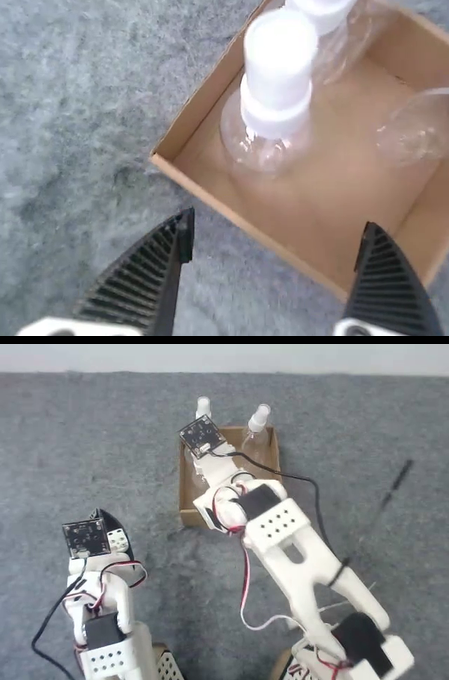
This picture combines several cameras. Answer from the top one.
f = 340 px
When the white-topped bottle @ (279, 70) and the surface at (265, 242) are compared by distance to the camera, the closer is the white-topped bottle @ (279, 70).
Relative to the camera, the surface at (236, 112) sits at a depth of 132 mm.
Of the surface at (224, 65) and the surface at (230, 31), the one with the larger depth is the surface at (230, 31).
